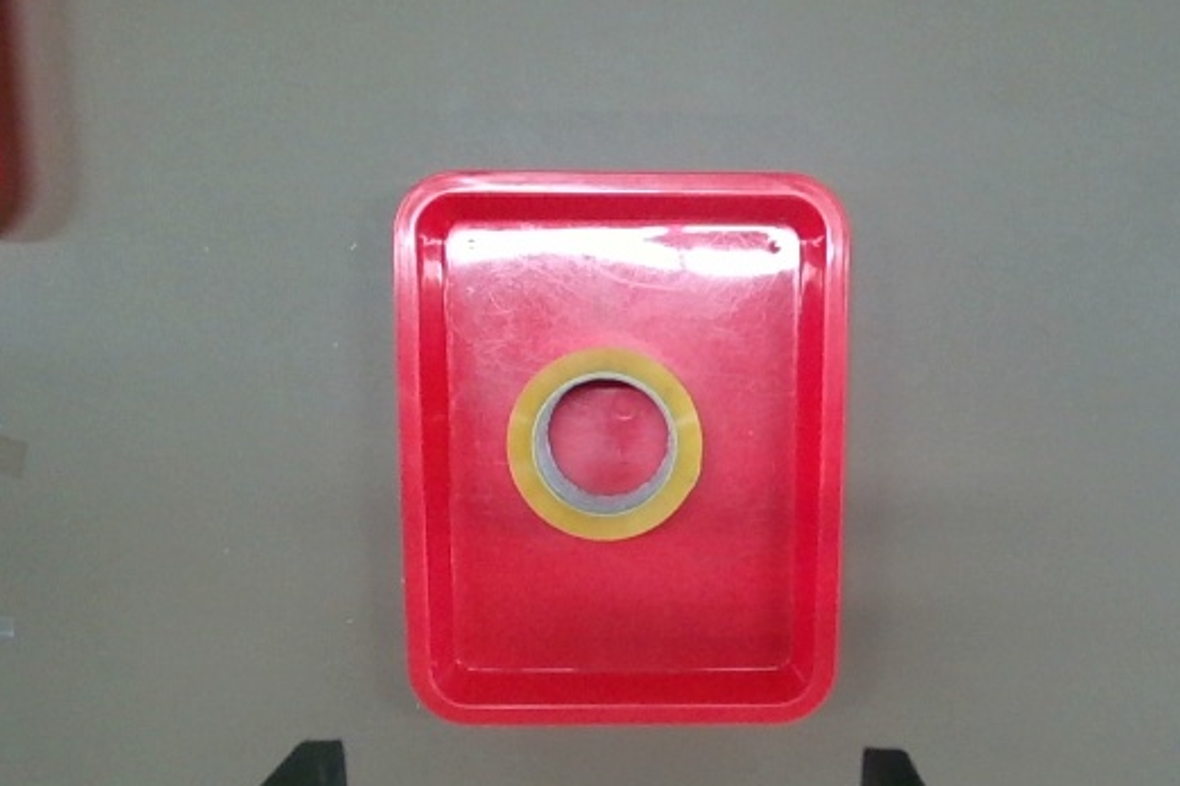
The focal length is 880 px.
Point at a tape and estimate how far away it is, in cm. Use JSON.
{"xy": [569, 508], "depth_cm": 50.5}
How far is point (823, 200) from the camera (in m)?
0.510
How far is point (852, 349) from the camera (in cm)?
54.9
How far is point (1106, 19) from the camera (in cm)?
52.7
